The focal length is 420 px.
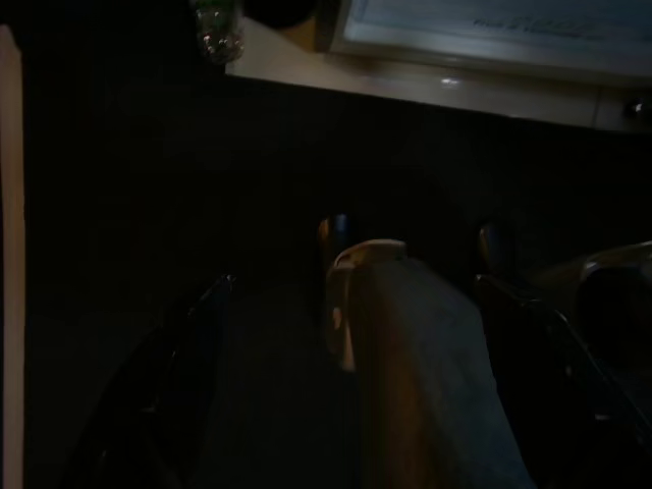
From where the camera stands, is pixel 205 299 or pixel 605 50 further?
pixel 605 50

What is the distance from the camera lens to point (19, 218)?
2.073ft

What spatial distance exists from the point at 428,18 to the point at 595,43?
0.717ft

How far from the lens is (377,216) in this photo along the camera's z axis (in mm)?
679

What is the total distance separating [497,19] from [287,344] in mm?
549

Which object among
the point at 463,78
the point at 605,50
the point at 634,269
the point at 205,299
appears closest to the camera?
the point at 205,299

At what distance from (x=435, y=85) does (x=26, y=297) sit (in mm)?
727

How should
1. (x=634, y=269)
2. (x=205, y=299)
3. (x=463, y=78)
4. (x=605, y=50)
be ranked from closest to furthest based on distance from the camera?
(x=205, y=299) → (x=634, y=269) → (x=605, y=50) → (x=463, y=78)

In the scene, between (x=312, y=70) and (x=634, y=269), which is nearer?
(x=634, y=269)

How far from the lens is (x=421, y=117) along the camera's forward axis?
0.663m

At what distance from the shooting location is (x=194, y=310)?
0.087 m

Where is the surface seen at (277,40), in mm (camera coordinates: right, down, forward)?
(-77, -304, 618)

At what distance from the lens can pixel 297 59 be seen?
0.628 m

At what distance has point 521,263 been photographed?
709mm

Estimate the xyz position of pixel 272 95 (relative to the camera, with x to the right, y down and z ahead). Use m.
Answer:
(-0.087, -0.228, 0.637)

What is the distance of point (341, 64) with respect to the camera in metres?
0.634

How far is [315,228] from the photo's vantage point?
671mm

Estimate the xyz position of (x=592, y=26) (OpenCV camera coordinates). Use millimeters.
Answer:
(307, -253, 480)

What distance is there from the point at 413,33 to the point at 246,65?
250 millimetres

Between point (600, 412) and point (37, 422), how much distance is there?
0.857 meters

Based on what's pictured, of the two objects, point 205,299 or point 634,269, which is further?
point 634,269

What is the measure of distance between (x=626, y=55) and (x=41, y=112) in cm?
82.0

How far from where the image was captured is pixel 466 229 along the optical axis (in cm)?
69.4
